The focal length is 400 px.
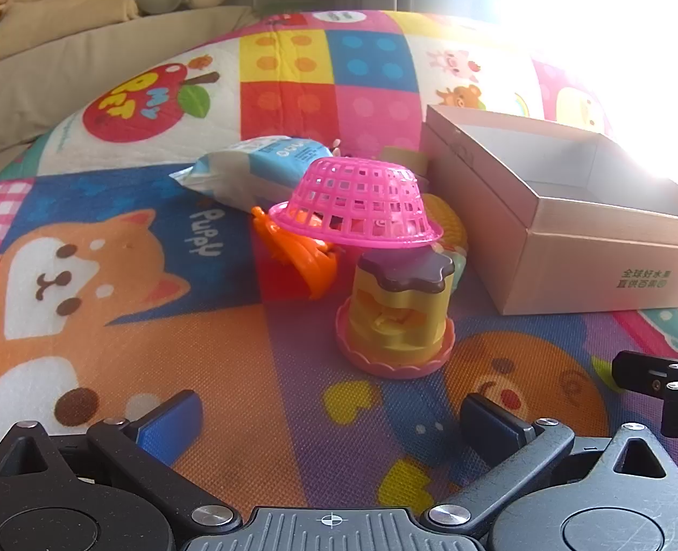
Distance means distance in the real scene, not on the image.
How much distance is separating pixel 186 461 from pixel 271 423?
0.121 ft

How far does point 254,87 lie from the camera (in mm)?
372

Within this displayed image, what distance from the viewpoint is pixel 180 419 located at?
117 millimetres

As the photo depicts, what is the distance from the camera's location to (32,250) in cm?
23.2

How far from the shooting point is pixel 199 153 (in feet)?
1.127

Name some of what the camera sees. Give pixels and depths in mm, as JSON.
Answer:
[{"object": "yellow cup toy", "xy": [398, 316], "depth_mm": 160}, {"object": "tipped pink basket", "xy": [356, 203], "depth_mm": 165}, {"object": "bright cartoon play mat", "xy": [113, 322], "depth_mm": 189}]

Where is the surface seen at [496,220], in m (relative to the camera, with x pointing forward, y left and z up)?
(0.205, -0.085, 0.031)

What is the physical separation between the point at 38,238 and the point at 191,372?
0.634 feet

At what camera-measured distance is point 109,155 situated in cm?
31.7

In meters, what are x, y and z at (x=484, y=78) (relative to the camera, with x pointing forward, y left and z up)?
(0.453, -0.187, 0.257)

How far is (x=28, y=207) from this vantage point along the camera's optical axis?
26.2 centimetres

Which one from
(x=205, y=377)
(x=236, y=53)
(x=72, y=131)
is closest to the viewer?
(x=205, y=377)

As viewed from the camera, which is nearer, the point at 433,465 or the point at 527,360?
the point at 433,465

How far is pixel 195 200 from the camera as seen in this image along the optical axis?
0.994ft

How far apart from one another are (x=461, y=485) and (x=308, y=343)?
0.094 m

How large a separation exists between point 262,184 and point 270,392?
14.9 cm

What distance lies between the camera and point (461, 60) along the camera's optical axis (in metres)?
0.449

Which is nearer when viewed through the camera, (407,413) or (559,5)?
(407,413)
